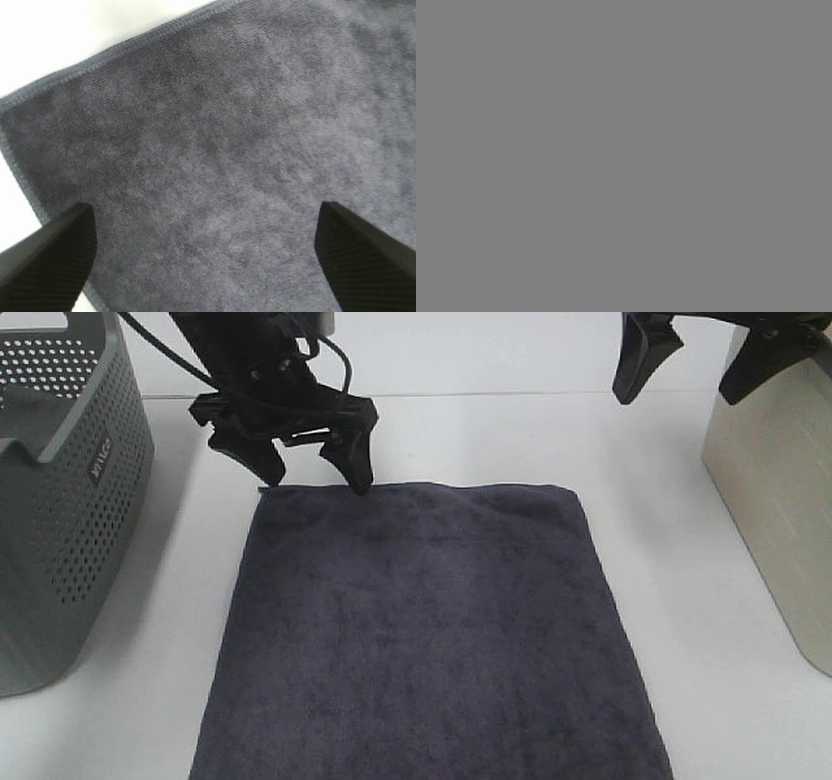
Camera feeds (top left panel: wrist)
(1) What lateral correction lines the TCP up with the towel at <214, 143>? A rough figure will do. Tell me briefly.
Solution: 6 mm to the right, roughly.
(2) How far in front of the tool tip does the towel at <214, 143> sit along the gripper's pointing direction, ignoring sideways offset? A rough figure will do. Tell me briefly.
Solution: About 84 mm along the axis.
